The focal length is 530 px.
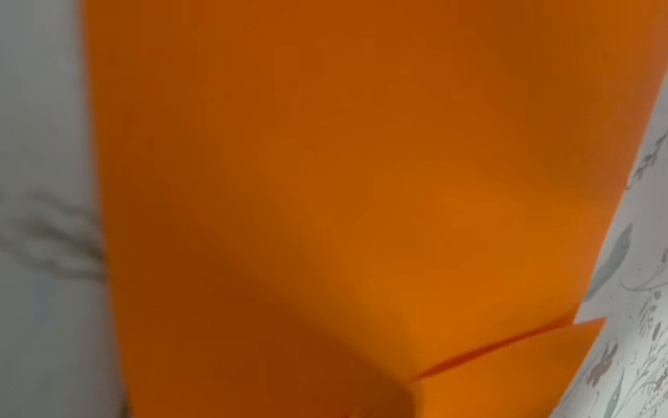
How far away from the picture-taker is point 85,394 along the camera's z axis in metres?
0.06

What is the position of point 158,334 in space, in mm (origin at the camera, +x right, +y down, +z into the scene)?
(-18, 12, 60)

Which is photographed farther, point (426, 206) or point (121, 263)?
point (426, 206)

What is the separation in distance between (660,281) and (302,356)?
0.15 m

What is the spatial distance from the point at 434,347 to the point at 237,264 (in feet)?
0.15

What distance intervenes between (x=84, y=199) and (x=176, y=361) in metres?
0.02

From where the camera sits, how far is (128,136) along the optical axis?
0.05 meters

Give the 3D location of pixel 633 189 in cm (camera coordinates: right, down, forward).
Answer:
(7.6, -0.5, 12.5)

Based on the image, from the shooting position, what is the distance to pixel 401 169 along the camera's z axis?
0.234 ft

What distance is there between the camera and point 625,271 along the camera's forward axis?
0.14 m

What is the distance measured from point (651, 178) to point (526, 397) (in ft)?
0.20

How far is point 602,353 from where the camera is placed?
16.2 centimetres

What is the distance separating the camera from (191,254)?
0.192ft

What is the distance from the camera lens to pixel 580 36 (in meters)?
0.08

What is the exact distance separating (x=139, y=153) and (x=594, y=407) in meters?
0.18

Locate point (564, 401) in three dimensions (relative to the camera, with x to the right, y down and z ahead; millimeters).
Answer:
(69, 54, 156)

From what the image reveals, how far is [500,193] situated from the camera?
0.286ft

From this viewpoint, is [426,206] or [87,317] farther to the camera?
[426,206]

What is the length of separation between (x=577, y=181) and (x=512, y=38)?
4.1 cm

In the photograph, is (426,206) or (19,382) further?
(426,206)

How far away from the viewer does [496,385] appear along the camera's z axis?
0.11 meters
